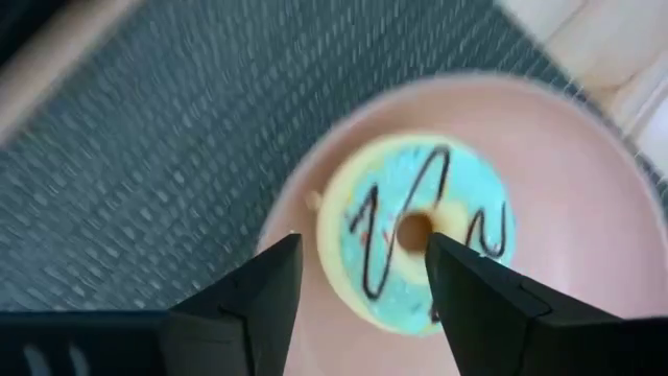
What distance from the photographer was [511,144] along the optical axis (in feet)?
0.525

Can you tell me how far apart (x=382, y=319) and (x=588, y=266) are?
4.69 inches

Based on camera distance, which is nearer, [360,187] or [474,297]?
[474,297]

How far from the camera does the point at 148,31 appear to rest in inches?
5.65

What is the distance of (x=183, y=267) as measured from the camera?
0.148 m

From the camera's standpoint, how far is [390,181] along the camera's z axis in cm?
12.6

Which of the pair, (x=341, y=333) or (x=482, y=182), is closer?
(x=482, y=182)

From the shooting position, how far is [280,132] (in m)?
0.153

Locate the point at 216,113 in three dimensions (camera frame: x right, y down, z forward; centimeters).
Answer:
(-5.3, -3.4, 14.9)

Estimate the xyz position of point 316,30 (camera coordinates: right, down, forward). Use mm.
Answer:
(-9, -74, 155)

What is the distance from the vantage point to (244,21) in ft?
0.491

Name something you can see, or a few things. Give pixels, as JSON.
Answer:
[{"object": "cream-sided ring donut", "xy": [419, 245]}]

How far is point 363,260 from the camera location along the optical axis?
12.5cm

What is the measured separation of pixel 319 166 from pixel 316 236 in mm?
28

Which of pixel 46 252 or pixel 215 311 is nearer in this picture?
pixel 215 311

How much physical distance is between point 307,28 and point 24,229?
14.7cm

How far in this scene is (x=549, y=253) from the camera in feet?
0.556

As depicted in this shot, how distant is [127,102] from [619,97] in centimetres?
24.5
